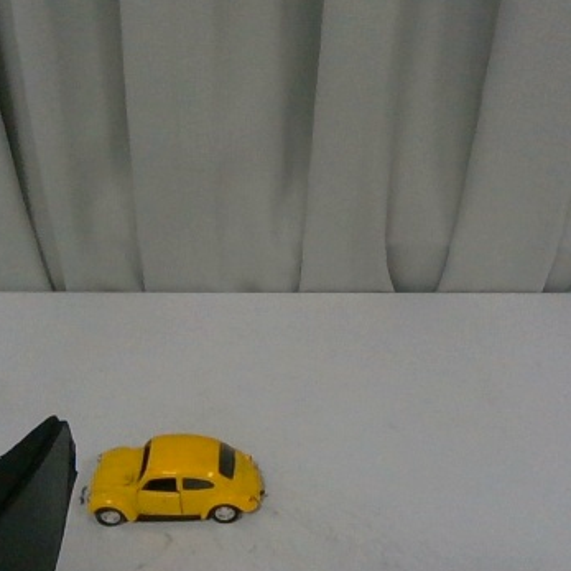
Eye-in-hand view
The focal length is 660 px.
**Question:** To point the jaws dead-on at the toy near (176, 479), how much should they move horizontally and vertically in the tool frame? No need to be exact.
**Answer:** Left: 6 centimeters and down: 23 centimeters.

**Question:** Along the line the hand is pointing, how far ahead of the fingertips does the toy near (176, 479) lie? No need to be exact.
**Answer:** Around 20 centimeters.

